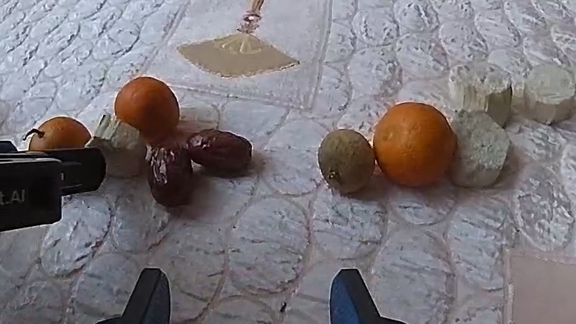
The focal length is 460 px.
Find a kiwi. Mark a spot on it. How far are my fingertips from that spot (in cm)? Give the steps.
Where the fingertips would meet: at (245, 293), depth ≈ 12.9 cm
Kiwi: at (343, 157), depth ≈ 17.8 cm
Forward = object depth − fingertip depth = 17.8 − 12.9 = 4.9 cm
Right of the fingertips ≈ 3.9 cm
Down from the fingertips ≈ -4.0 cm
Straight-line distance = √(forward² + right² + down²) = √(4.9² + 3.9² + (-4.0)²) = 7.4 cm
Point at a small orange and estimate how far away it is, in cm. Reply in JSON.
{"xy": [414, 137], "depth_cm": 16.7}
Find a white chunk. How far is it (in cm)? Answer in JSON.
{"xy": [483, 147], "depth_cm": 17.3}
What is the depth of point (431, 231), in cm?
17.0
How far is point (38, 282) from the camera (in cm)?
17.8
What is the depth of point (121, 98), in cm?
20.8
